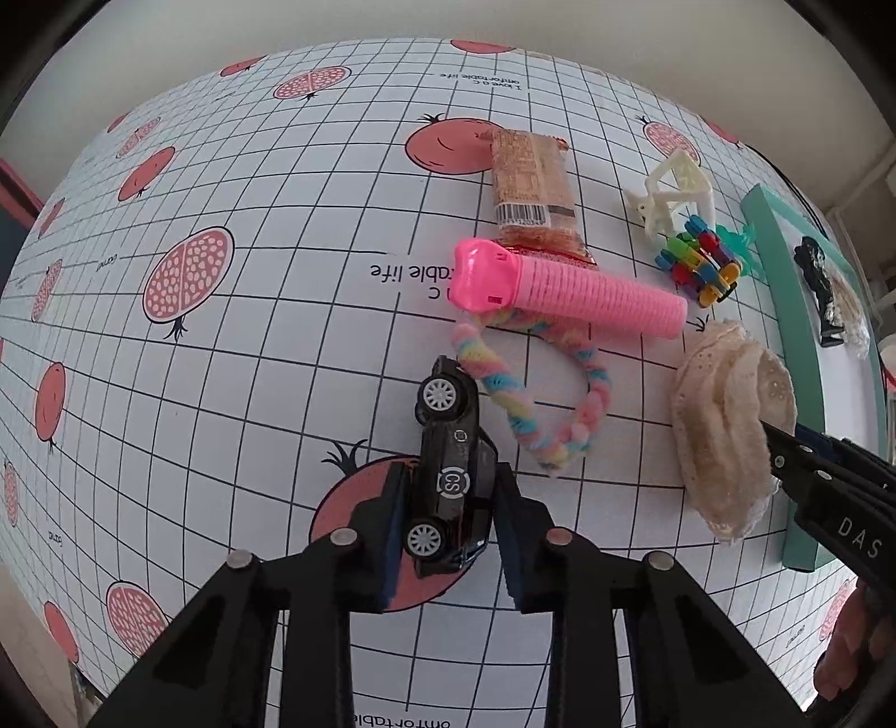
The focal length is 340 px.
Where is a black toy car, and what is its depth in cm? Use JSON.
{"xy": [449, 502], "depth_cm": 9.7}
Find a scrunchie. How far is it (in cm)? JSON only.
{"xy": [555, 448], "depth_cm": 12.6}
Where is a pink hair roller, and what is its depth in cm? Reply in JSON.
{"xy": [490, 279], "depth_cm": 11.7}
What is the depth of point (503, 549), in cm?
8.6
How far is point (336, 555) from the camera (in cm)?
6.9
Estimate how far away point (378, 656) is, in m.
0.109
